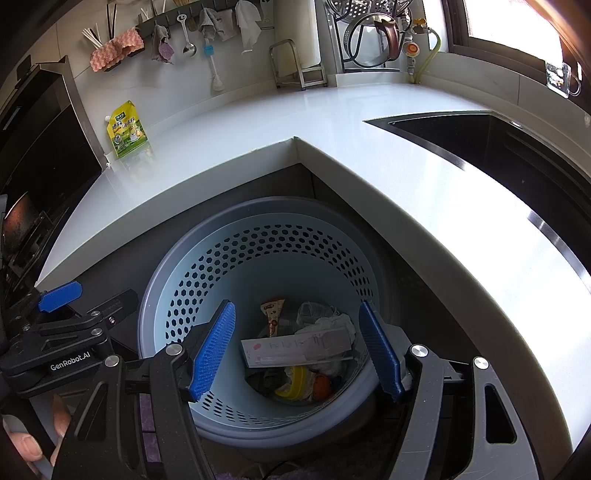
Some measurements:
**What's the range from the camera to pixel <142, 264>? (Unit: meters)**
0.271 m

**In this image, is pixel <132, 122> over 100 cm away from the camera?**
Nope

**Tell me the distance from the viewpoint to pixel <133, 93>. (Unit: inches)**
18.0 in

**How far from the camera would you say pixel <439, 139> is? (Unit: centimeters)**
28.7 cm

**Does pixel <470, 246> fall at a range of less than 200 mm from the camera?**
Yep

